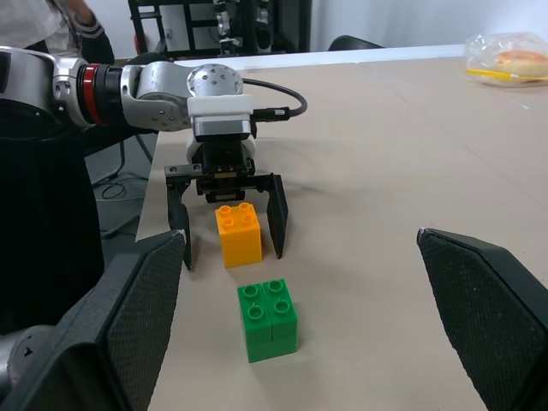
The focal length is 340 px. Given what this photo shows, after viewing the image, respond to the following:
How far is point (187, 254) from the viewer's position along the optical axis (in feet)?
0.88

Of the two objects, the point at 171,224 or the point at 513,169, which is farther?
the point at 513,169

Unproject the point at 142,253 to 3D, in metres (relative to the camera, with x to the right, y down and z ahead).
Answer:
(-0.029, 0.011, 0.077)

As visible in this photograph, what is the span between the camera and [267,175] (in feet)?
0.96

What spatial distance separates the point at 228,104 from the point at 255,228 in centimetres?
8.9

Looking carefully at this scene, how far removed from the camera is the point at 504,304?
0.07m

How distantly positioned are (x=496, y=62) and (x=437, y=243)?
27.12 inches

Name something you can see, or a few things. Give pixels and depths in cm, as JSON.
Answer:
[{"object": "yellow-orange cube", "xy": [237, 233], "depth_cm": 24.2}, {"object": "green cube", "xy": [268, 318], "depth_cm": 18.1}]

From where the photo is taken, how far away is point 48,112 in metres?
0.31

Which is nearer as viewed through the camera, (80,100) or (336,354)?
(336,354)

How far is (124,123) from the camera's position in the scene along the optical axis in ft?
1.09

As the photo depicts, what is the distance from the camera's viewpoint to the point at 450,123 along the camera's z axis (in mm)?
476

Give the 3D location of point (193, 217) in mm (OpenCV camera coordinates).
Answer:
(-72, 12, 319)

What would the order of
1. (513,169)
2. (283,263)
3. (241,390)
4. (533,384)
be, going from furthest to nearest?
(513,169), (283,263), (241,390), (533,384)

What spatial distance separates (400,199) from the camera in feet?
1.08

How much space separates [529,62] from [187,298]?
72.3 centimetres

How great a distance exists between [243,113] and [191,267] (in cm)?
12.6

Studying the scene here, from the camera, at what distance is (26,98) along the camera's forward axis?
289mm
